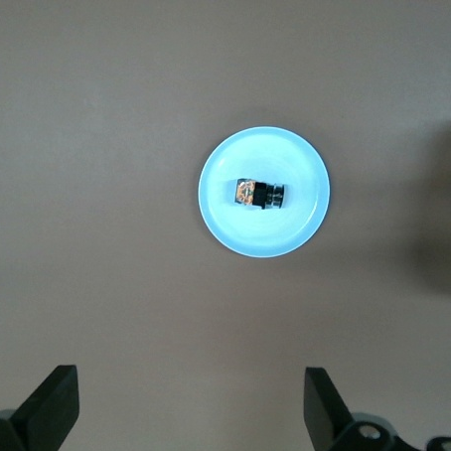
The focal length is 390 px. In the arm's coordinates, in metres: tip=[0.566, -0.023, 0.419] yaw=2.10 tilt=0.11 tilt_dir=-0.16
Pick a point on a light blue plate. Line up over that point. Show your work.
Light blue plate: at (264, 154)
Spot straight below the gripper: (228, 236)
Error right in the image ~ 0.054 m
Error up in the image ~ 0.118 m
Image right, in the arm's axes = (cos(yaw), sin(yaw)) = (cos(2.10), sin(2.10)) = (-0.505, 0.863)
Image up, in the arm's axes = (-sin(yaw), cos(yaw)) = (-0.863, -0.505)
Move = error right * image right + error up * image up = 0.054 * (-0.505, 0.863) + 0.118 * (-0.863, -0.505) = (-0.129, -0.013) m
Goal = tip + move = (0.566, -0.023) + (-0.129, -0.013) = (0.437, -0.036) m
Length of the move = sqrt((-0.129)**2 + (-0.013)**2) = 0.130 m
Lined up before the move (within 0.02 m)? 0.130 >= 0.02, so no
